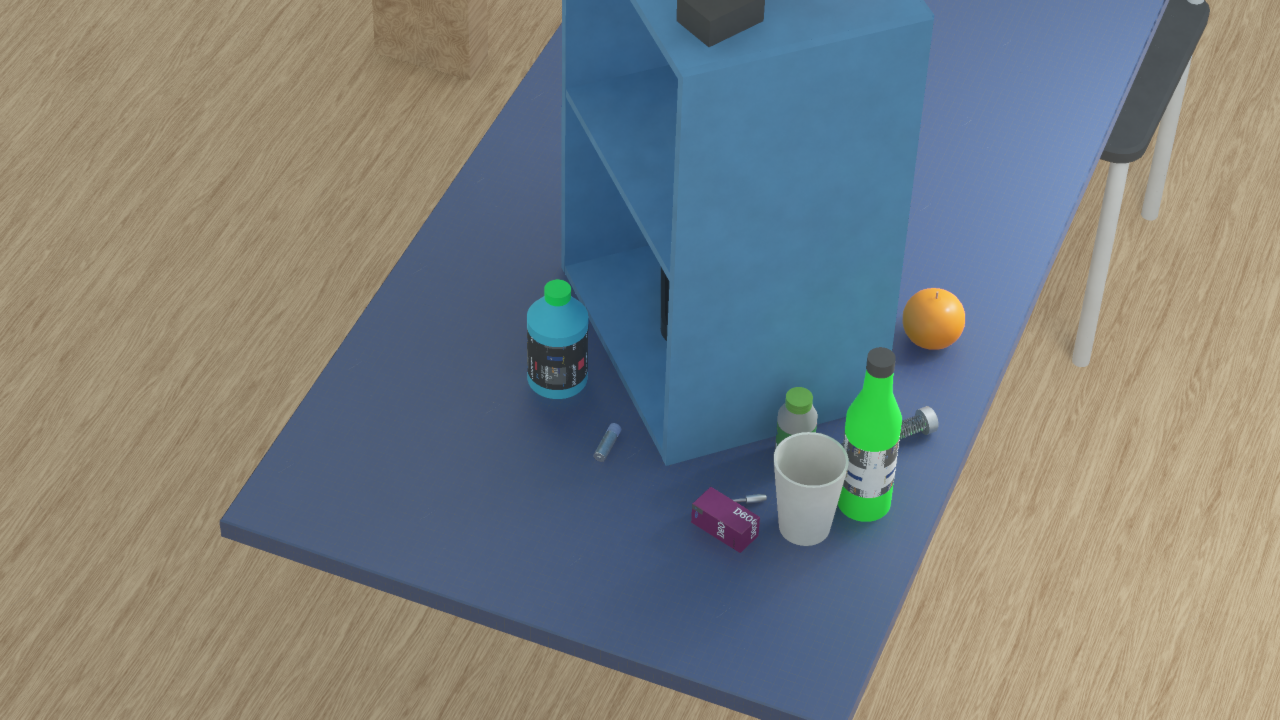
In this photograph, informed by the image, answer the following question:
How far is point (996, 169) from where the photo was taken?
11.372 ft

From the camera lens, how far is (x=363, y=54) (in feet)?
15.99

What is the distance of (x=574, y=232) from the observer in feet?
10.74

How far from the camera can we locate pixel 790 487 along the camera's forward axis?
2.95 m

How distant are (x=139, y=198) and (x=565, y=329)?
1695 millimetres

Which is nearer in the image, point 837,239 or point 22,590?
point 837,239

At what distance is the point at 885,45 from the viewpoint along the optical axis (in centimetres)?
276.8

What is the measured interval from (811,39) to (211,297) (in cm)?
191.8

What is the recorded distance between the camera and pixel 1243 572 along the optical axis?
4083 millimetres

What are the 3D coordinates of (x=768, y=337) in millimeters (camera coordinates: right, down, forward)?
(141, -25, 3014)

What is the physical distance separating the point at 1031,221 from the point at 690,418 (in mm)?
596

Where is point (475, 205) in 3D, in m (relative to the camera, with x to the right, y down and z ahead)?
(-0.204, -0.191, 3.398)

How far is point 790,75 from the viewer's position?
2747 millimetres

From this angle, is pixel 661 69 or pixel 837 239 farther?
pixel 661 69

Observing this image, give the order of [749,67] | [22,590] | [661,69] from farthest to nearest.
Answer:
[22,590] > [661,69] > [749,67]

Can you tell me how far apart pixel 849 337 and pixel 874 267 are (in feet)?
0.34

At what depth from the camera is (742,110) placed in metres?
2.76
